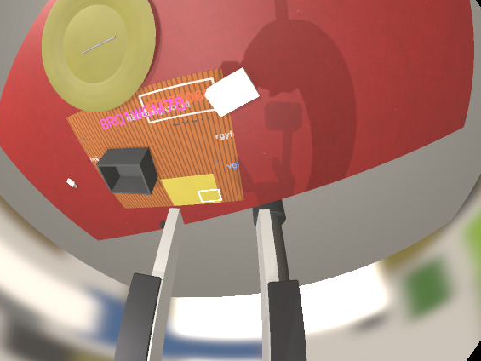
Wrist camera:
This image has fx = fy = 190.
Measured sideways from the fingers, the position of the block is 0.8 centimeters to the right.
The off-center distance of the point at (339, 9) from the gripper centerline is 17.4 centimeters to the right.
Between the driver bit and the point at (281, 121), the end effector is closest to the point at (281, 121).
